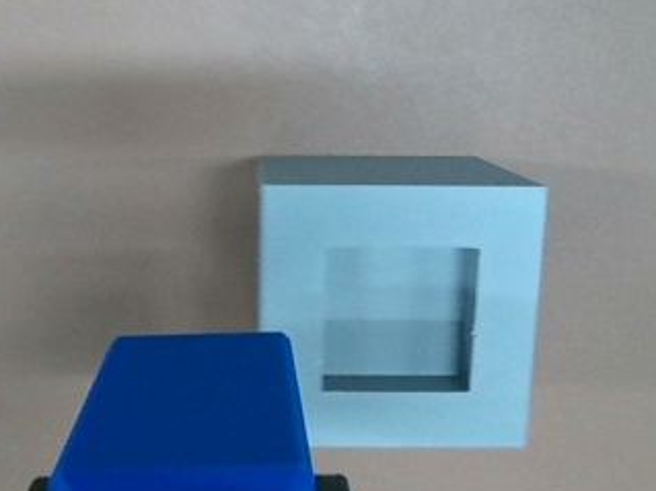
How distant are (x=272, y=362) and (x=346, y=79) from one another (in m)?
0.17

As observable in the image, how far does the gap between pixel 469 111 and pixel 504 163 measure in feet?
0.09

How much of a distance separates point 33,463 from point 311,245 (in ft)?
0.60

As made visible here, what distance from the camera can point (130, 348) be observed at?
19.2 cm

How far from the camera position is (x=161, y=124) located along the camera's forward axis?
0.32m

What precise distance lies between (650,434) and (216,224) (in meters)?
0.22

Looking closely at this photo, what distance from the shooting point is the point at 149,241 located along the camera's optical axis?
329 millimetres

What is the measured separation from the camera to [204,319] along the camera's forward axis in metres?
0.34

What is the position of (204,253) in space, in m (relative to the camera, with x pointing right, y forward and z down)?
(-0.053, 0.333, 0.003)

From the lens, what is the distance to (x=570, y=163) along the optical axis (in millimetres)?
342

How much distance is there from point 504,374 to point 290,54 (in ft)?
0.49

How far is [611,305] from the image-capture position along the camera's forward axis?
0.36 m

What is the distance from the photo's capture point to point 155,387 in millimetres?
169

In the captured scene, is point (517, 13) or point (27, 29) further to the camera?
point (517, 13)

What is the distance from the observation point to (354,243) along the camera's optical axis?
258 millimetres

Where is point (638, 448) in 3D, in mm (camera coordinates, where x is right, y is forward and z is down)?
(139, 377, 92)

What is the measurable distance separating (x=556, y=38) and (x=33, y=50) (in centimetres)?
21.1

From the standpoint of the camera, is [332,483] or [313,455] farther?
[313,455]

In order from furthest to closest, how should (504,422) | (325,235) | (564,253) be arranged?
(564,253) > (504,422) > (325,235)

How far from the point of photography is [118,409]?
0.16m

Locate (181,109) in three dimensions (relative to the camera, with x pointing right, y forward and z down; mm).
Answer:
(-60, 318, -56)

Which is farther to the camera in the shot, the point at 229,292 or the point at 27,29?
the point at 229,292

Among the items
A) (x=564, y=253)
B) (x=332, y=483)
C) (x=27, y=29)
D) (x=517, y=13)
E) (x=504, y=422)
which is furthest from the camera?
(x=564, y=253)
